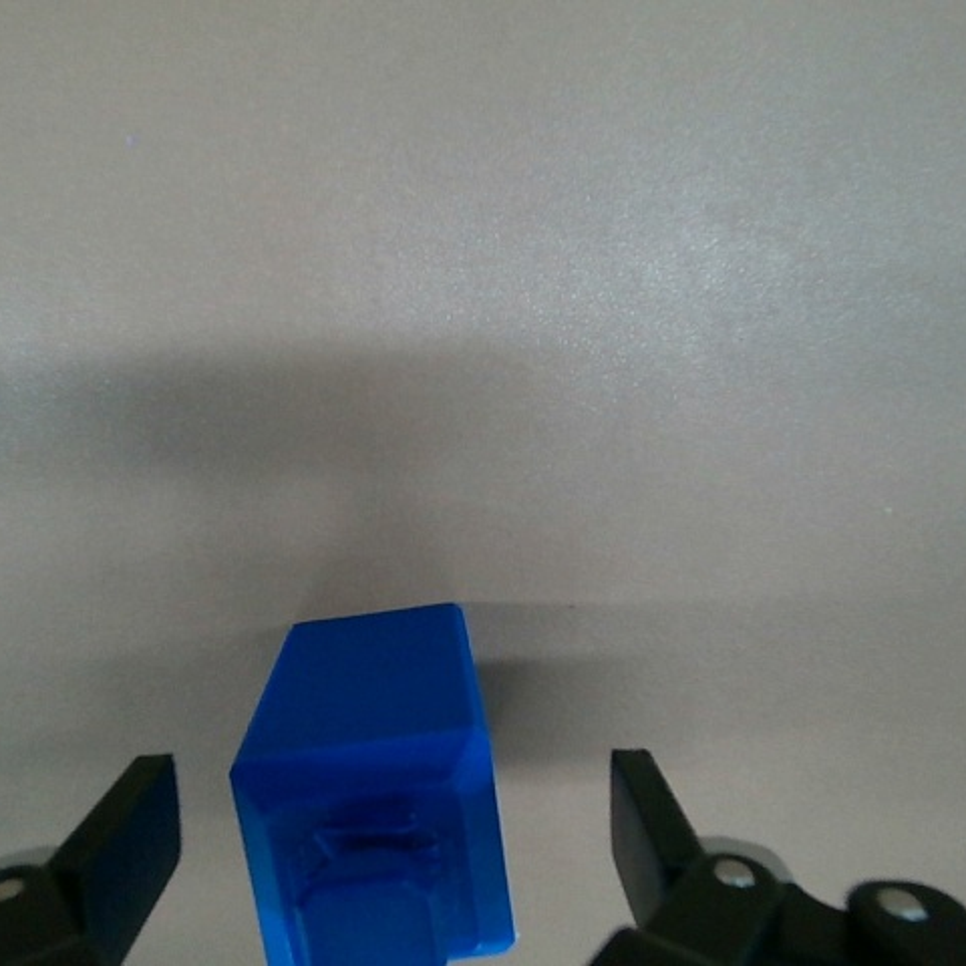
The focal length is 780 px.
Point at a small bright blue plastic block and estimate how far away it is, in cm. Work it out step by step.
Position in the image: (363, 775)
Edges: (238, 812), (493, 778)
Span in the image = sqrt((493 - 238)**2 + (812 - 778)**2) = 257 px
Physical span ~ 4.6 cm
Distance = focal length * physical span / span in the image = 780 * 4.6 / 257 = 14.0 cm
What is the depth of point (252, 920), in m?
0.218
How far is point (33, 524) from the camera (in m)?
0.198
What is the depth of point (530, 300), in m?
0.188
